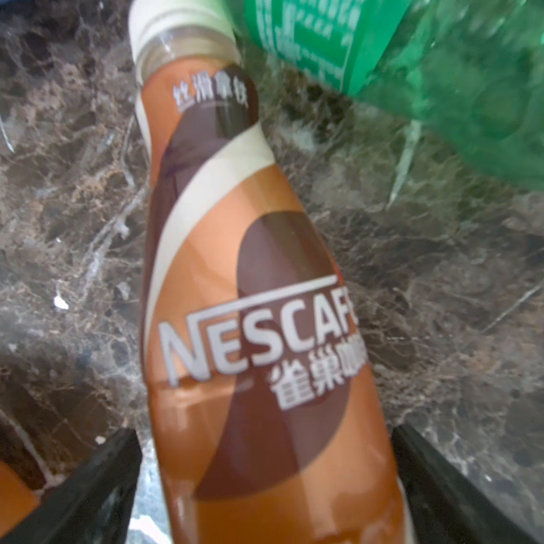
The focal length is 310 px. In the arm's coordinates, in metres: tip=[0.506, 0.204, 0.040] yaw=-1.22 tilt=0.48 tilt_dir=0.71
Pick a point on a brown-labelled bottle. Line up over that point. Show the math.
Brown-labelled bottle: at (272, 433)
Where the gripper would land: (271, 408)
Error right in the image ≈ 0.008 m
Error up in the image ≈ 0.023 m, after correcting for the viewing angle (in raw pixels, the point is below the landing spot)
Image right, in the arm's axes = (cos(yaw), sin(yaw)) = (cos(-1.22), sin(-1.22)) = (0.344, -0.939)
Image up, in the arm's axes = (-sin(yaw), cos(yaw)) = (0.939, 0.344)
Move = error right × image right + error up × image up = 0.008 × (0.344, -0.939) + 0.023 × (0.939, 0.344) = (0.024, 0.000) m
Target = tip + move = (0.506, 0.204) + (0.024, 0.000) = (0.530, 0.204) m
Distance to move = √(0.024² + 0.000²) = 0.024 m
Lined up before the move (within 0.02 m)? 0.024 ≥ 0.02, so no
